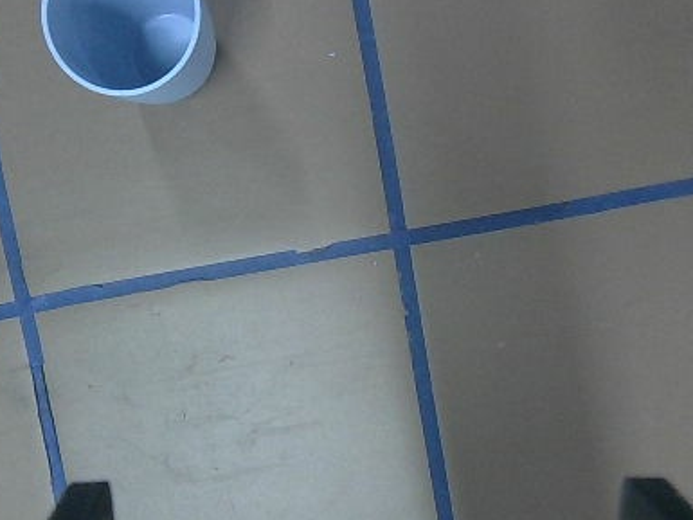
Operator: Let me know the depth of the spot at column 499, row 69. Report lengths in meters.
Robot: Roughly 0.500 meters.
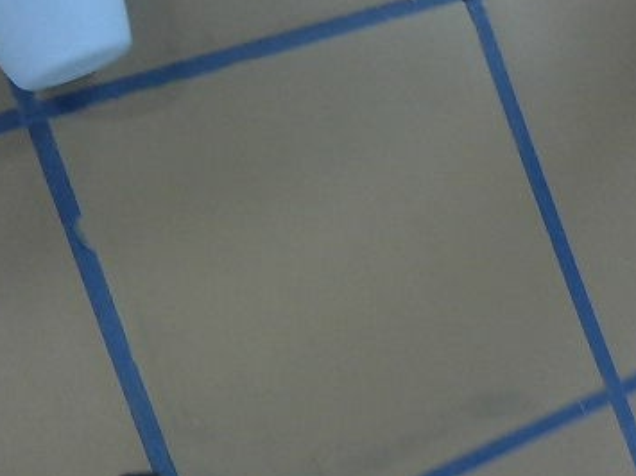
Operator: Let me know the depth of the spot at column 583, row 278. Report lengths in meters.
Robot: Roughly 0.466 meters.
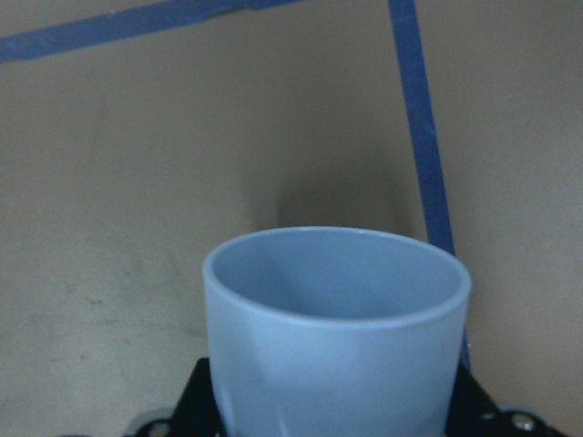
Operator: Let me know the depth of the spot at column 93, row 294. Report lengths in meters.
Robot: Roughly 0.177 meters.
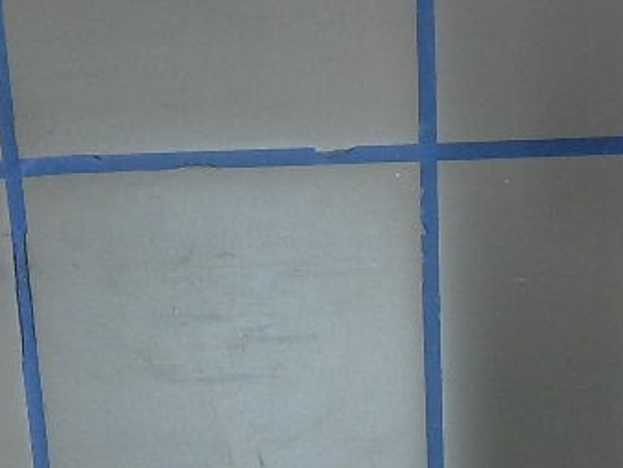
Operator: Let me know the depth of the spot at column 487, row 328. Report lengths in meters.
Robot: Roughly 0.484 meters.
